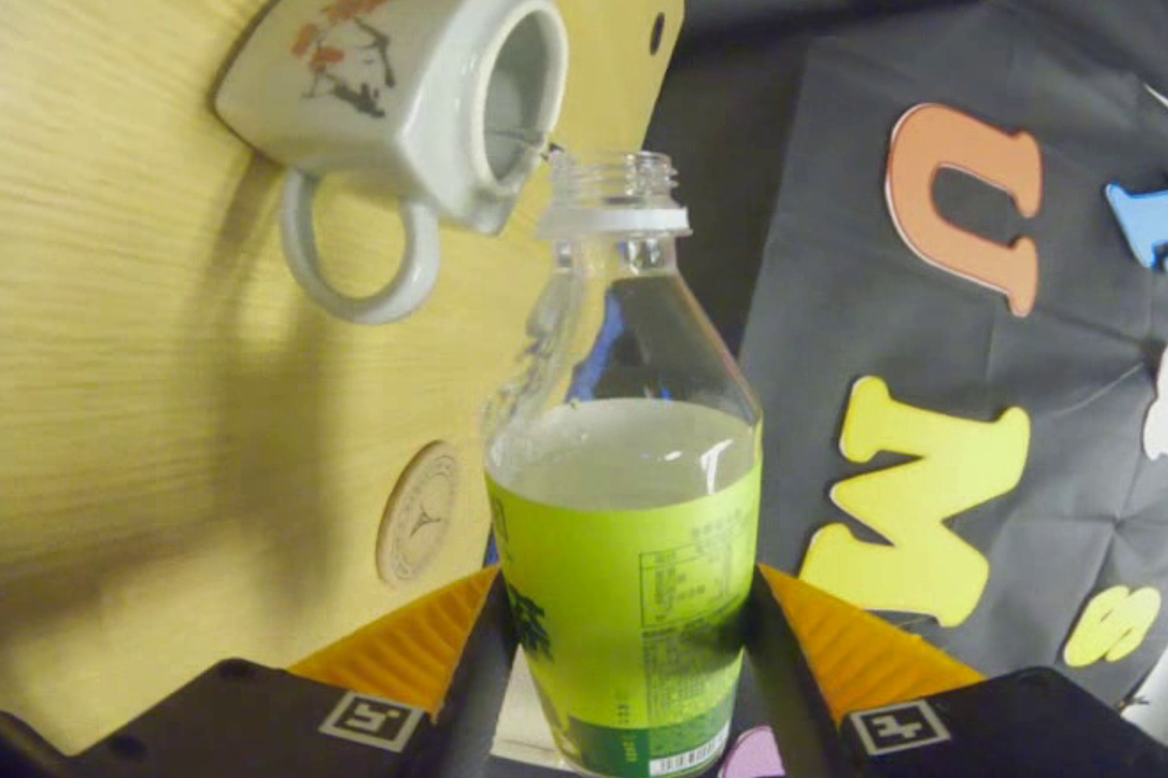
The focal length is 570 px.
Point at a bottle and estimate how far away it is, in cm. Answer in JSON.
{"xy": [626, 419], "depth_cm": 10.2}
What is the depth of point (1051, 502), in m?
0.696
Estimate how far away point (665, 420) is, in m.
0.103
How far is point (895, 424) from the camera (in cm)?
69.4
